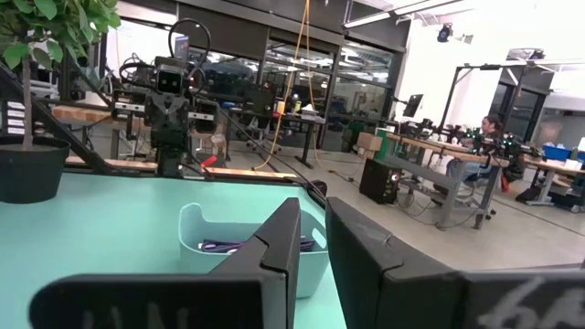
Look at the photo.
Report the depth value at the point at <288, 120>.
4.02 m
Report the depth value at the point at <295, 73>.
4.71 m
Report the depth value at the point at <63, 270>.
0.34 m
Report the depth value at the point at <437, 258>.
2.34 m
